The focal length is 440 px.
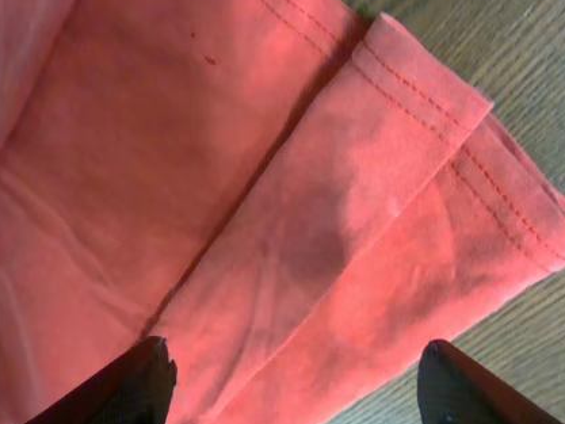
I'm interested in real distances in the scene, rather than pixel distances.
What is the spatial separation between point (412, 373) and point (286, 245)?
0.069 meters

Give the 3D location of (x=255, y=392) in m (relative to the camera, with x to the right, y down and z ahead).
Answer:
(-0.012, 0.083, 0.206)

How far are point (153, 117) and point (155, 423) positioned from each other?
12.9 centimetres

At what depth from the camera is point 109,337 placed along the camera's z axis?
9.41 inches

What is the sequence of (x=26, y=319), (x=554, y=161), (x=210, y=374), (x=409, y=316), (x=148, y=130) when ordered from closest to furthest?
(x=554, y=161)
(x=409, y=316)
(x=148, y=130)
(x=210, y=374)
(x=26, y=319)

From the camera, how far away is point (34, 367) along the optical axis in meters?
0.278

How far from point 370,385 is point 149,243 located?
115 millimetres

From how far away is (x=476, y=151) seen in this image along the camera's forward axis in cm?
13.2

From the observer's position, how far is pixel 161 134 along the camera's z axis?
0.185 m

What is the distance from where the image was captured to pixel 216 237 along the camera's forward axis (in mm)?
189

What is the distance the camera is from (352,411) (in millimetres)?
187

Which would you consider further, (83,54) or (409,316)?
(83,54)

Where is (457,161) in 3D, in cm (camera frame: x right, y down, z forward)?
(5.5, -1.6, 13.7)

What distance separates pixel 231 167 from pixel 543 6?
117mm

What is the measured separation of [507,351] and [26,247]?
0.241m

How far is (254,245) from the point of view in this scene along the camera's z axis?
7.16 inches

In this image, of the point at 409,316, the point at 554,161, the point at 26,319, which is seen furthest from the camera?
the point at 26,319

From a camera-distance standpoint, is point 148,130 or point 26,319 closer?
point 148,130

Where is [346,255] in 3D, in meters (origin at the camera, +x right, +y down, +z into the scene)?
(0.024, 0.016, 0.166)

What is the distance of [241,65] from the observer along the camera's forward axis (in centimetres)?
16.1

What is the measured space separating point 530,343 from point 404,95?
95 mm

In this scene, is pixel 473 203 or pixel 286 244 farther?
pixel 286 244

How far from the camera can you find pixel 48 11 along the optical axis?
0.625ft
